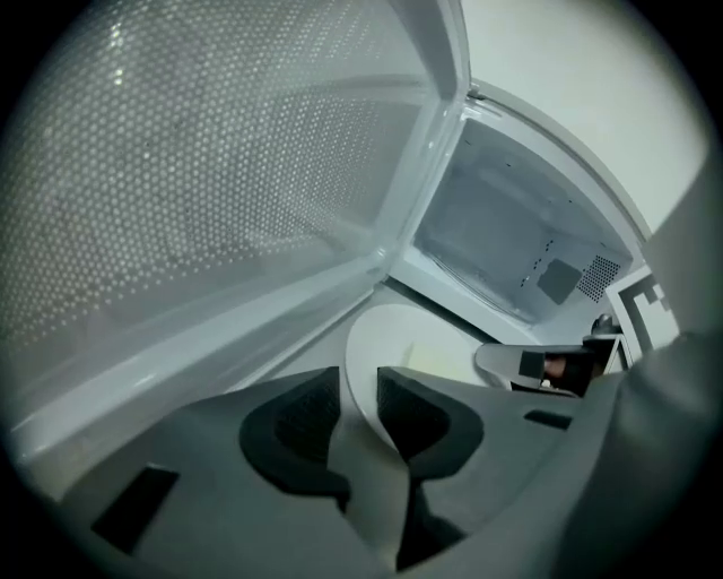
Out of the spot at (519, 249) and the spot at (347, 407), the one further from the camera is the spot at (519, 249).
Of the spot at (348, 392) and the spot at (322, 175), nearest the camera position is the spot at (322, 175).
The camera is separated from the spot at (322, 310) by 11.2 cm.
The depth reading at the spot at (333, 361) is 11.4 cm.
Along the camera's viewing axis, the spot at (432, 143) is 11.0 cm out.
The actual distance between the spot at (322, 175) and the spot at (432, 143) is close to 11.2 cm.
